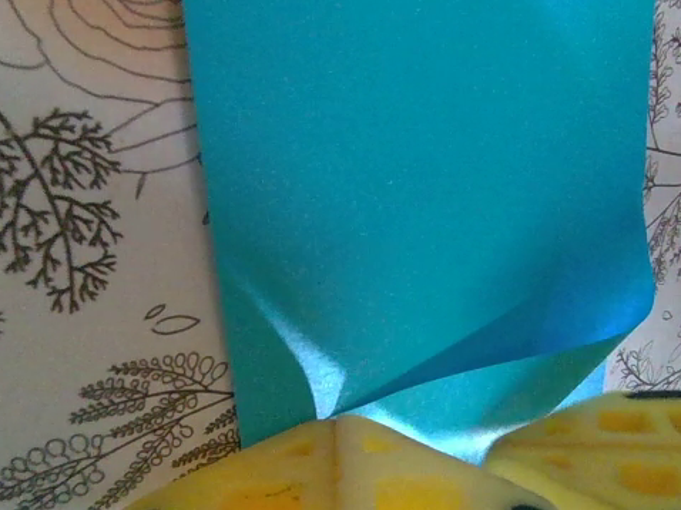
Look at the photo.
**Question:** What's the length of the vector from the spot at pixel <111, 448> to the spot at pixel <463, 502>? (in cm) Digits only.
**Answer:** 4.6

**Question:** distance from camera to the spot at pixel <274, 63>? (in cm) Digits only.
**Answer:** 7.1

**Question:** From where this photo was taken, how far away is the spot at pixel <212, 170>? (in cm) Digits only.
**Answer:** 7.0

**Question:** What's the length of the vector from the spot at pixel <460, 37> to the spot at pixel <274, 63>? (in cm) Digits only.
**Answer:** 3.3

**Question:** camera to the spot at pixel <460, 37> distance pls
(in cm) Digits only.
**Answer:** 8.7

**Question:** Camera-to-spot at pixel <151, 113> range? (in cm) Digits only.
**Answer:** 6.4

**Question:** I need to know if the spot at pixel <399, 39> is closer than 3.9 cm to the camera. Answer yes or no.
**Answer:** no

